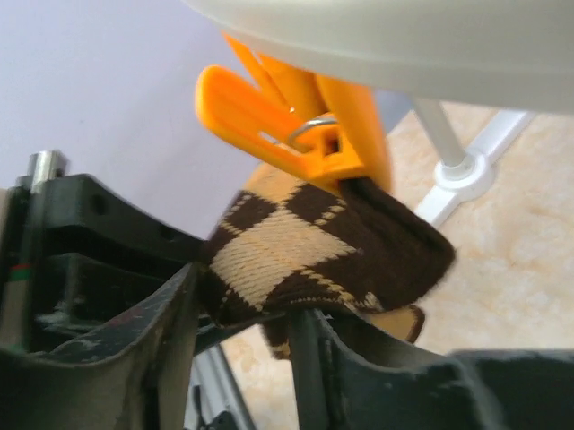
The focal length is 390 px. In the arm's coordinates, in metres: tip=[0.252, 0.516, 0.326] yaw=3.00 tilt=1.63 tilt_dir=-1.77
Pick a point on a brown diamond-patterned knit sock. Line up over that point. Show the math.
Brown diamond-patterned knit sock: at (301, 230)
Where the gripper would land: (242, 271)
Error right in the image ≈ 0.033 m
Error up in the image ≈ -0.006 m, ignoring height (the point only appears above the landing spot because of the viewpoint)
Image right, in the arm's axes = (cos(yaw), sin(yaw)) = (cos(3.00), sin(3.00)) = (-0.990, 0.141)
Image up, in the arm's axes = (-sin(yaw), cos(yaw)) = (-0.141, -0.990)
Move = error right × image right + error up × image up = 0.033 × (-0.990, 0.141) + (-0.006) × (-0.141, -0.990) = (-0.032, 0.011) m
Goal = tip + move = (0.252, 0.516) + (-0.032, 0.011) = (0.220, 0.527) m
Length of the move = √((-0.032)² + 0.011²) = 0.034 m
Lined up before the move (within 0.02 m)? 0.034 ≥ 0.02, so no
